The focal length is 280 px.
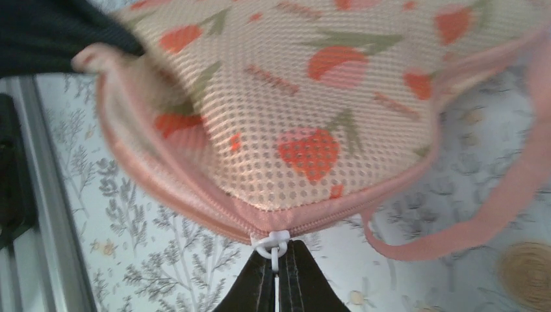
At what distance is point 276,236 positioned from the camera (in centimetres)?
7.8

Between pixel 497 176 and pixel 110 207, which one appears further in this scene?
pixel 110 207

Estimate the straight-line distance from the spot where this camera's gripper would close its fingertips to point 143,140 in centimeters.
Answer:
7.0

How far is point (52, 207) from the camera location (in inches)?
10.63

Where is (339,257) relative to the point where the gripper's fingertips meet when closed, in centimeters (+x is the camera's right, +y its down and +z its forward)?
(4.1, 3.3, 9.3)

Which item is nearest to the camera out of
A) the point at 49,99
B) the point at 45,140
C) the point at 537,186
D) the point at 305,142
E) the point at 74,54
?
the point at 305,142

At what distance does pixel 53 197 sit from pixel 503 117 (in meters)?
0.40

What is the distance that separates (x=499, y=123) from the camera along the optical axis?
19.3cm

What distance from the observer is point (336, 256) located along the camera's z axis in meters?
0.19

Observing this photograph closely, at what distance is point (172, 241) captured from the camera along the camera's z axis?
226mm

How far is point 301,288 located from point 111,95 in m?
0.11

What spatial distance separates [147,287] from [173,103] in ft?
0.56

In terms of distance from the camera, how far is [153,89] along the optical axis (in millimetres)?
120

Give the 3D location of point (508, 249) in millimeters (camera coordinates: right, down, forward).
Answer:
(139, 55, 166)

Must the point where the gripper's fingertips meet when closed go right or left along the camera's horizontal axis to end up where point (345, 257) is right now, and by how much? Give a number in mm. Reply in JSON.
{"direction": "right", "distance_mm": 44}

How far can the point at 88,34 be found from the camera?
0.12 m

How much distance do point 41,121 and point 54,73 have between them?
0.27m

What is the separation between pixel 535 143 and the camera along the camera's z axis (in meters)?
0.18

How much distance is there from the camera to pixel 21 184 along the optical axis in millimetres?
275

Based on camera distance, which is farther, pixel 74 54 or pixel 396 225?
pixel 396 225

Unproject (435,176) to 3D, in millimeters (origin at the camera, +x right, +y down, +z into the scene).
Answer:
(109, 12, 191)

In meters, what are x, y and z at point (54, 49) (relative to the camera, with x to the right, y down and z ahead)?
(-0.095, -0.047, 0.119)

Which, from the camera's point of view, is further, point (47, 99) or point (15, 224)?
point (47, 99)

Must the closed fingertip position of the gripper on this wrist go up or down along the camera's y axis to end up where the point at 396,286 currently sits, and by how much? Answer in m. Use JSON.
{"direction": "down", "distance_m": 0.047}

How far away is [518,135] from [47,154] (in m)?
0.43

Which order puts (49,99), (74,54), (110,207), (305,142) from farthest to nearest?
1. (49,99)
2. (110,207)
3. (74,54)
4. (305,142)

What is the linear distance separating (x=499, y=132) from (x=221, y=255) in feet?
0.71
